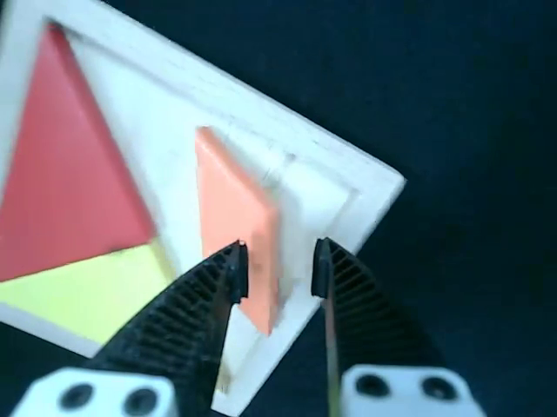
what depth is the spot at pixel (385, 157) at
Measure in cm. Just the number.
13
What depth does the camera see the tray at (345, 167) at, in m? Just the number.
0.13
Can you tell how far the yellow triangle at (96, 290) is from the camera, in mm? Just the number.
145
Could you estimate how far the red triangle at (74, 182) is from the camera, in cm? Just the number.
13
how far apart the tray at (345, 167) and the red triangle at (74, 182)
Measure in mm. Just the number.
87
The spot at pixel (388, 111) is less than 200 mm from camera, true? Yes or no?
yes
